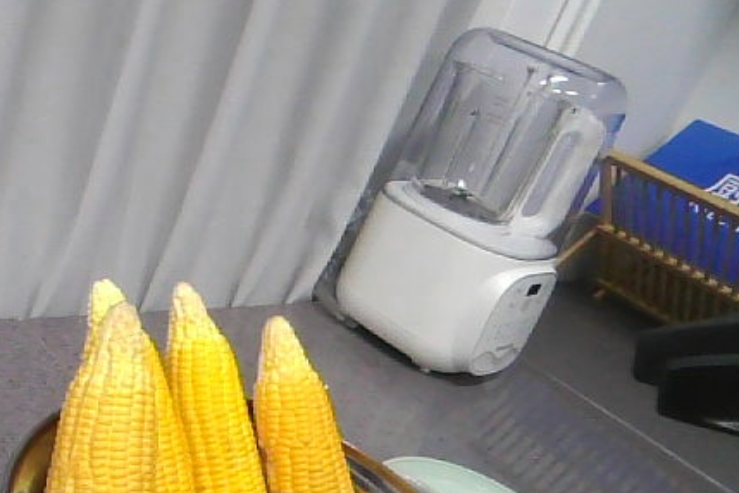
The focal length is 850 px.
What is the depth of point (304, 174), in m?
0.916
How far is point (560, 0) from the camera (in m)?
1.030
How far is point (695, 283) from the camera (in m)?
1.299
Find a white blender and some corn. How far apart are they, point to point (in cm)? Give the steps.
White blender: at (448, 276), depth ≈ 92.7 cm
Corn: at (295, 418), depth ≈ 35.7 cm
Gap across the image ≈ 22.4 cm
Depth gap = 92.7 − 35.7 = 57.0 cm
Total distance = √(gap across the image² + depth gap²) = √(22.4² + 57.0²) = 61.2 cm
